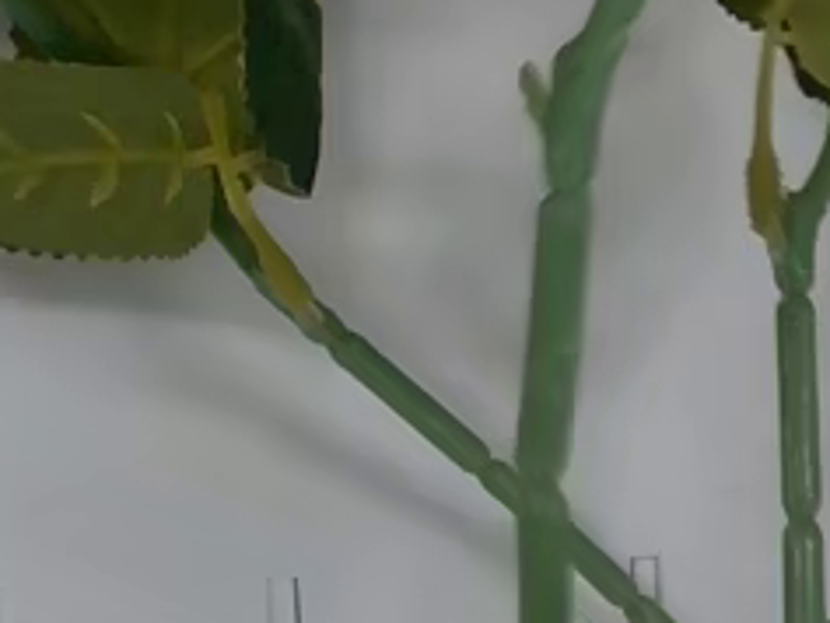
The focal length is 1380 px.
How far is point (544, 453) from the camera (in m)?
0.23
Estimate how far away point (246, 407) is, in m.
0.22
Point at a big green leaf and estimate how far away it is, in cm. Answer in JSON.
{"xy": [36, 159], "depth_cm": 18.4}
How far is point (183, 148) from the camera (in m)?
0.19
